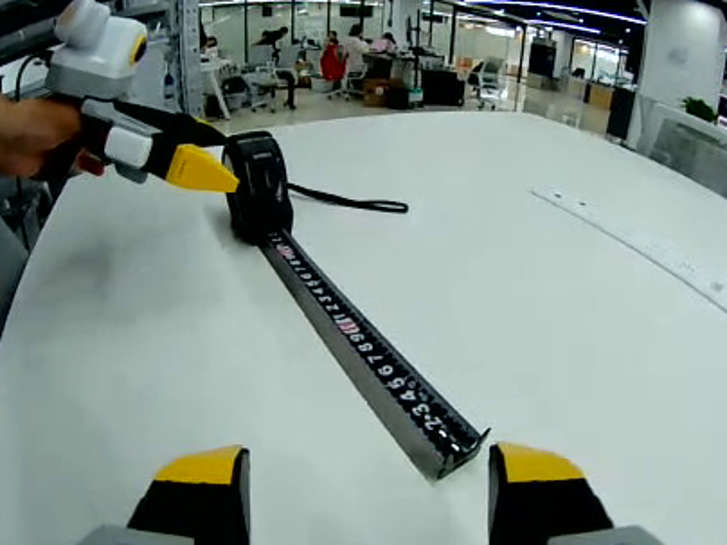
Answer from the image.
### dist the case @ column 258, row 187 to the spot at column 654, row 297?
0.353 m

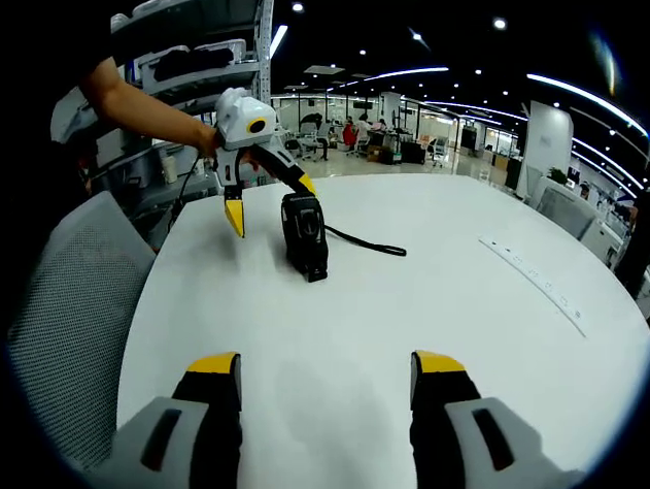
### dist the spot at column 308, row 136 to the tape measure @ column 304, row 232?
4.898 m

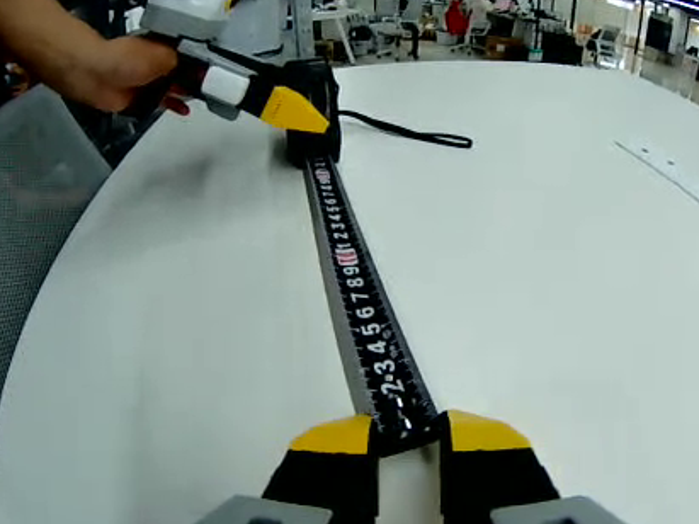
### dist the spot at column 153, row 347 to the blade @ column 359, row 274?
0.119 m

